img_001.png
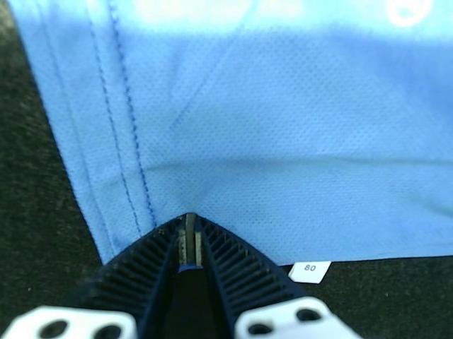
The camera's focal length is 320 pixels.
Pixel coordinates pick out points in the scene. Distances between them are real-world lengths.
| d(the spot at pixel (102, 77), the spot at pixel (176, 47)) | 0.025 meters |
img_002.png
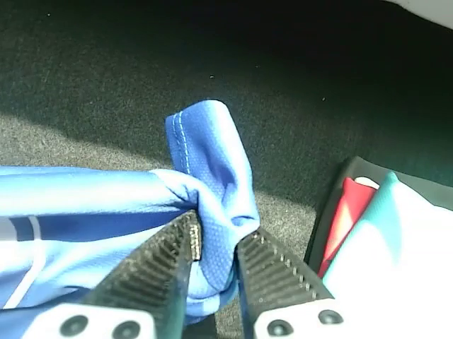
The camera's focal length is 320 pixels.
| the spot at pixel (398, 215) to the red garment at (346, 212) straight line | 0.031 meters |
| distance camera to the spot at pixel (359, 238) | 0.192 meters |
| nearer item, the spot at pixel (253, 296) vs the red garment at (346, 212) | the spot at pixel (253, 296) |
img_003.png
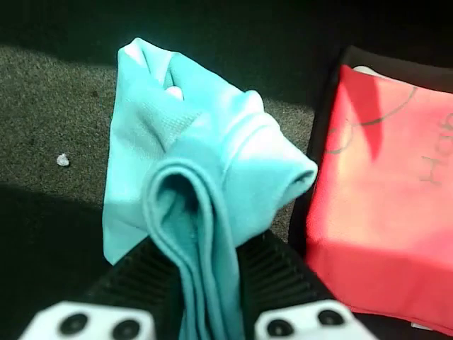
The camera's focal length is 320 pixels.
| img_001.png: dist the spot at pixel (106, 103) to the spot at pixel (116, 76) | 0.010 meters |
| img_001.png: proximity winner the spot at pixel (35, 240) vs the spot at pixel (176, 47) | the spot at pixel (176, 47) |
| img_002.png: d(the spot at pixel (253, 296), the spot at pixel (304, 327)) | 0.017 meters |
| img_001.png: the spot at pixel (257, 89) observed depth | 0.105 meters |
